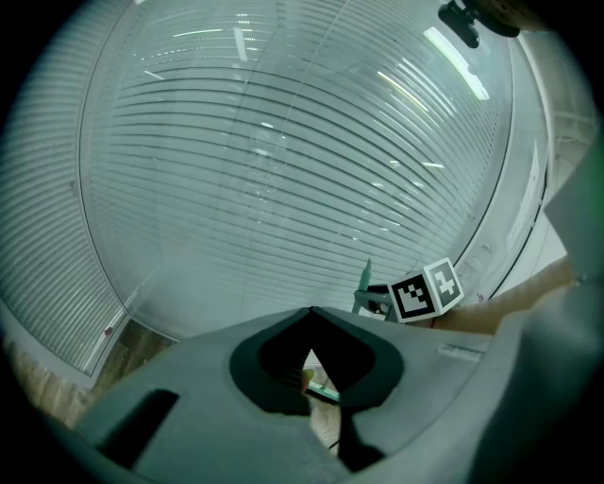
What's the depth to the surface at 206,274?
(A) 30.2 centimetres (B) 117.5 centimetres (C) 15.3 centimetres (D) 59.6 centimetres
(A)
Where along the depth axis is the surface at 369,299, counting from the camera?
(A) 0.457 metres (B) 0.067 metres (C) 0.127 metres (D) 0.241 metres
(D)
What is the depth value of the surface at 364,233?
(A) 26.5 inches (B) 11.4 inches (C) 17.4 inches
(B)
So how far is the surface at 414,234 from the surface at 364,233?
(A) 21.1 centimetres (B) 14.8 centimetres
(B)
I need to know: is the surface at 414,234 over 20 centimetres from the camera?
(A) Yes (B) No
(A)
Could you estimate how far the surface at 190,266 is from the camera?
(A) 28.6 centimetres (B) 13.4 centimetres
(A)
